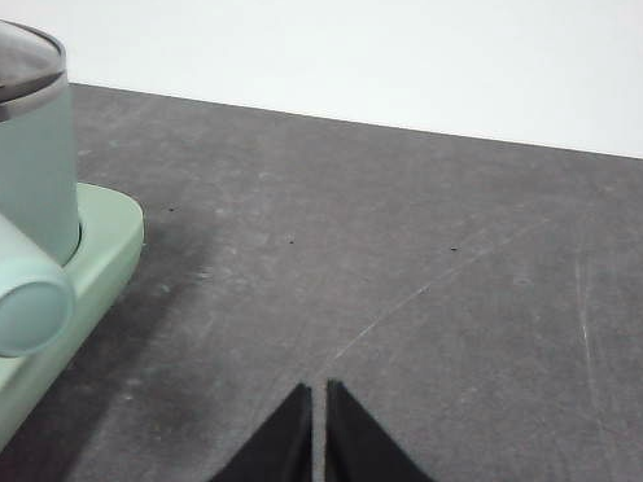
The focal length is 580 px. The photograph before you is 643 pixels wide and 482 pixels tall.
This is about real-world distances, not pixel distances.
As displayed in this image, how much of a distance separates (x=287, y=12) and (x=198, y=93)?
148mm

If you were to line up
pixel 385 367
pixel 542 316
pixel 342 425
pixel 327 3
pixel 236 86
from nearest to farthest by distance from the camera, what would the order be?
pixel 342 425 < pixel 385 367 < pixel 542 316 < pixel 327 3 < pixel 236 86

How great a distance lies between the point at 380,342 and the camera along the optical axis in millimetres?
348

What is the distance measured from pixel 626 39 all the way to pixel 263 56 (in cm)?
39.5

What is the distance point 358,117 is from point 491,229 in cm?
27.6

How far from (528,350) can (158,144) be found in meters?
0.403

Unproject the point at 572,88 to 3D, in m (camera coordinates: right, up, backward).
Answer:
(0.278, 0.168, -0.660)

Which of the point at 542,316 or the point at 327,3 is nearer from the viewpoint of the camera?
the point at 542,316

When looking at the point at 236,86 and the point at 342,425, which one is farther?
the point at 236,86

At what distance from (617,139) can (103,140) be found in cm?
56.1

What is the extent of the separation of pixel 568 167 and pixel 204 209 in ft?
1.351

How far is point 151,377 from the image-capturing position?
0.990 ft

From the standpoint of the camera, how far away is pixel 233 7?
67.5 cm

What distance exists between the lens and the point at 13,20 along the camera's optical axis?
2.348 ft

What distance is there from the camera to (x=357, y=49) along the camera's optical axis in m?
0.677

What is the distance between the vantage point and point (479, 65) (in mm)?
665

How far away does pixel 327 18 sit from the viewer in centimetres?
66.7

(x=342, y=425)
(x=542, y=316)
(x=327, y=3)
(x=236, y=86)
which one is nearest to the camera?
(x=342, y=425)

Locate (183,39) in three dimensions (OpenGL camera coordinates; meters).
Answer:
(-0.163, 0.238, -0.700)

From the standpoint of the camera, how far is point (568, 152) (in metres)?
0.701

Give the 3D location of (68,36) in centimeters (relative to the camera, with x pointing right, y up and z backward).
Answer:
(-30.6, 24.7, -71.7)

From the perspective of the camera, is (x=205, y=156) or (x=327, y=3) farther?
(x=327, y=3)

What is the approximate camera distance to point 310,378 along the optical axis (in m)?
0.314
